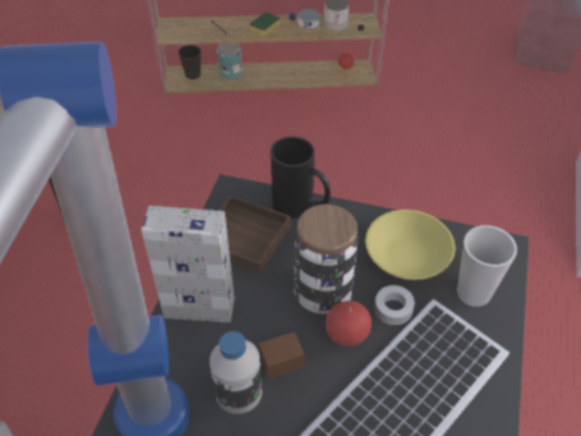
Q: I need to know which of the box @ [189, 262] and the spot at [530, 404] is farther from the camera. Use a full sentence.
A: For the box @ [189, 262] versus the spot at [530, 404], the deeper object is the spot at [530, 404].
Q: Quick one: depth of the spot at [144, 402]? Use a full sentence.
A: The camera sees the spot at [144, 402] at a depth of 0.770 m.
Q: Depth reading at the bowl @ [410, 244]? Use a full sentence.
A: The camera depth at the bowl @ [410, 244] is 1.035 m.
Q: Depth reading at the spot at [471, 372]? Use a full sentence.
A: The z-distance from the camera to the spot at [471, 372] is 0.874 m.
Q: Checking: how far is the spot at [198, 356] from my camera right now? Use a full sentence.
A: The estimated depth of the spot at [198, 356] from the camera is 0.915 m.
Q: Quick one: depth of the spot at [217, 310]? Use a full sentence.
A: From the lens, the spot at [217, 310] is about 0.928 m away.
